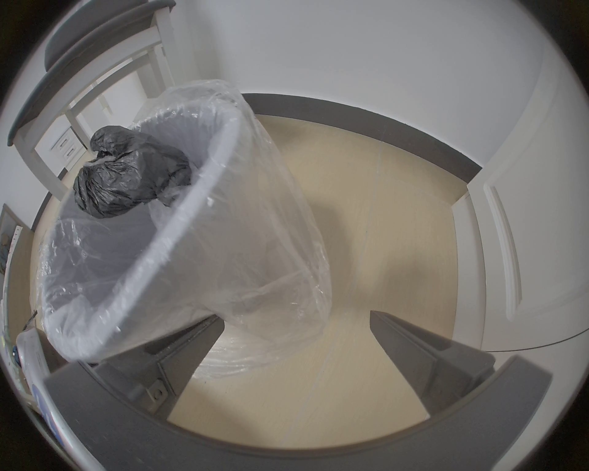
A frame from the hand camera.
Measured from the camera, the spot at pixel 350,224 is 13 inches away.
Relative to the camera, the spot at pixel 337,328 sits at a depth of 9 inches.
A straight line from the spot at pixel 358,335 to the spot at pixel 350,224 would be 9 inches long.
